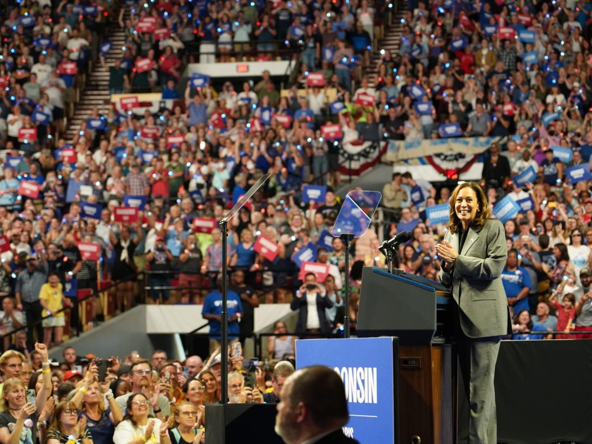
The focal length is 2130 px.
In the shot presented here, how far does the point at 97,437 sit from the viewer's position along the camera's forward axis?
52.4ft

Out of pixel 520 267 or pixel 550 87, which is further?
pixel 550 87

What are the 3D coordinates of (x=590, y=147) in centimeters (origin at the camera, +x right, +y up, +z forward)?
(432, 109, 3126)

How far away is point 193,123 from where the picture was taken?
3925cm

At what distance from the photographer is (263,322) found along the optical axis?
2994 cm

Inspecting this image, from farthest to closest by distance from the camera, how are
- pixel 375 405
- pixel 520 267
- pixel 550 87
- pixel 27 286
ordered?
pixel 550 87
pixel 27 286
pixel 520 267
pixel 375 405

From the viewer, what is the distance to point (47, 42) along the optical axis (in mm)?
45380

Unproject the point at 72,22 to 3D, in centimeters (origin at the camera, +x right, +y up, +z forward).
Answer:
(-494, 442, 4716)

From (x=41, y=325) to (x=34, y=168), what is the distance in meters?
8.03

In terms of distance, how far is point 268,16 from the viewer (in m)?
43.4

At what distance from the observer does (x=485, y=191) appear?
102 ft

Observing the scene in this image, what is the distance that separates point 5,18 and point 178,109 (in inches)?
394

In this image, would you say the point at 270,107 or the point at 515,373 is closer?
the point at 515,373

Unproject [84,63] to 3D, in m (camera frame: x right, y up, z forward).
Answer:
(-4.58, 3.42, 46.00)

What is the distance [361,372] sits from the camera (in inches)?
408

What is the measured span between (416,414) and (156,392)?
25.2 feet

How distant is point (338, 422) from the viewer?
278 inches

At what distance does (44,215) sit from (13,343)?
506 centimetres

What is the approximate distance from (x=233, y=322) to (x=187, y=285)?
5.00m

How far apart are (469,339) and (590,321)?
12598mm

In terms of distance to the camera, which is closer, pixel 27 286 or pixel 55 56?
pixel 27 286

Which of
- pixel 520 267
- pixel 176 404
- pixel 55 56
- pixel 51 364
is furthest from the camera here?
pixel 55 56

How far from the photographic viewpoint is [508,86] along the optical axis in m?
36.8
